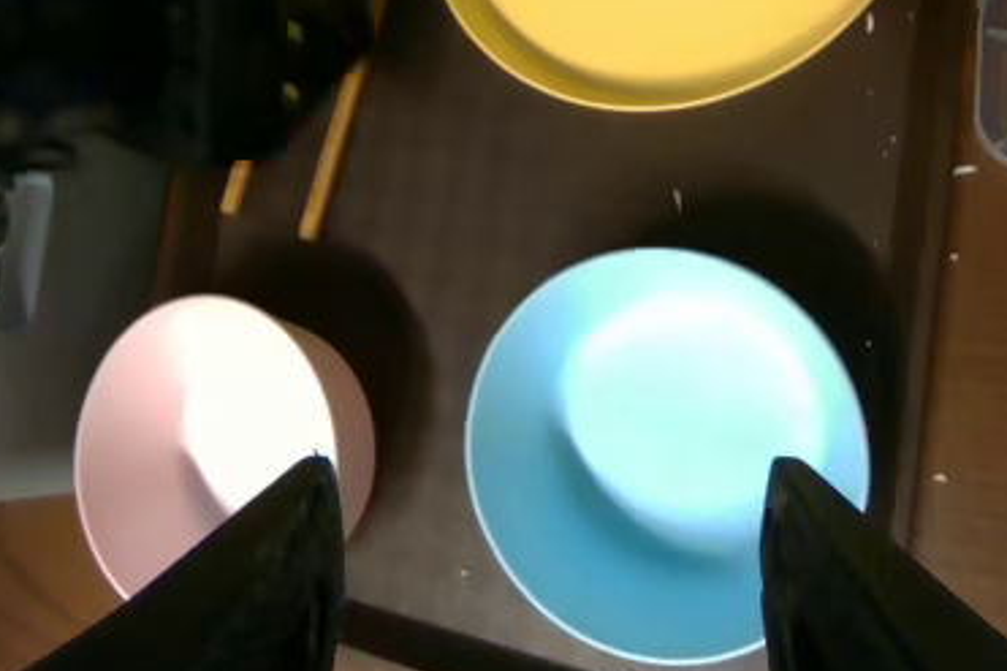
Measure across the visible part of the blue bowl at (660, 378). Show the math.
Real span ≈ 12.6 cm
Edges: (539, 607), (778, 291)
Apparent span = √((778 - 539)² + (607 - 291)²) = 396 px
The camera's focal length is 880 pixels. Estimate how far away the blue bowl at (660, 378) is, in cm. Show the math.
Distance = focal length · real span / apparent span = 880 · 12.6 / 396 = 28.0 cm
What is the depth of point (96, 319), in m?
0.372
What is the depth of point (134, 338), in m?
0.334
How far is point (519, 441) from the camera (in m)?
0.304
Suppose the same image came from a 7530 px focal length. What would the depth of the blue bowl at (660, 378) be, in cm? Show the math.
Distance = focal length · real span / apparent span = 7530 · 12.6 / 396 = 239.6 cm
